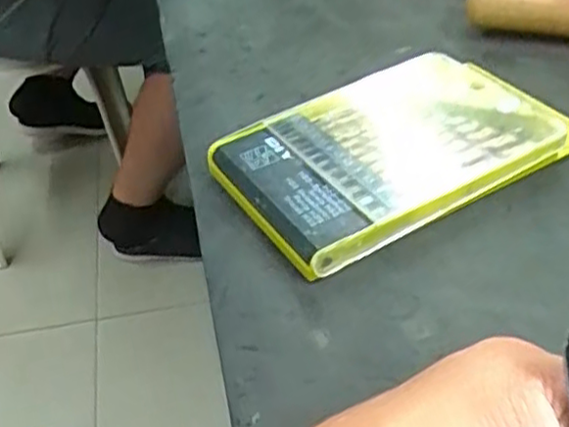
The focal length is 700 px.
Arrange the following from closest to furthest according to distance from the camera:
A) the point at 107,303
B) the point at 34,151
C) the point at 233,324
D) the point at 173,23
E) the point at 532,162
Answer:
the point at 233,324
the point at 532,162
the point at 173,23
the point at 107,303
the point at 34,151

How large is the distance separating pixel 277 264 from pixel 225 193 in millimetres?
42

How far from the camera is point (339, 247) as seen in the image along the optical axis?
0.225m

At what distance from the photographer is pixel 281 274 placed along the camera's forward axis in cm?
23.1

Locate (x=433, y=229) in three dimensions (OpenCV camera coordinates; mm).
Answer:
(51, 6, 244)

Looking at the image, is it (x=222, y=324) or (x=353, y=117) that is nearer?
(x=222, y=324)

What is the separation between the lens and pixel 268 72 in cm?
32.4

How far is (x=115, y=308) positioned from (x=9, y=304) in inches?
10.76

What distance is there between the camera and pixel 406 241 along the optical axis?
0.783 ft

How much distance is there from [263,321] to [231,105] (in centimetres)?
12.7

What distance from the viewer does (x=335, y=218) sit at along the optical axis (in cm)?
23.4

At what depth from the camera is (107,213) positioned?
1.229 meters

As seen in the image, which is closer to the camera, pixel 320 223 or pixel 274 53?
pixel 320 223

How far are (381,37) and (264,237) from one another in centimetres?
15.4

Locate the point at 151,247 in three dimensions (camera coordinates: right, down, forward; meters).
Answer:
(-0.236, 0.060, 1.236)

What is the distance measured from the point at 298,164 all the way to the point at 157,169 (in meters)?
0.915

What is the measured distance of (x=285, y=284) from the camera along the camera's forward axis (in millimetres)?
227

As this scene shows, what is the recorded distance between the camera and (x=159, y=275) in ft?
3.984

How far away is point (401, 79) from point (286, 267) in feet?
0.343

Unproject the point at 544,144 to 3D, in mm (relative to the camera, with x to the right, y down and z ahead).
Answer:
(93, -25, 257)

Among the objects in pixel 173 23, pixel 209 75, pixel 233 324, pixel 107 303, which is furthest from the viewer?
pixel 107 303

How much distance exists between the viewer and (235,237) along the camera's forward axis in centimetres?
24.8

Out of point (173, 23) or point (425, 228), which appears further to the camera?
point (173, 23)
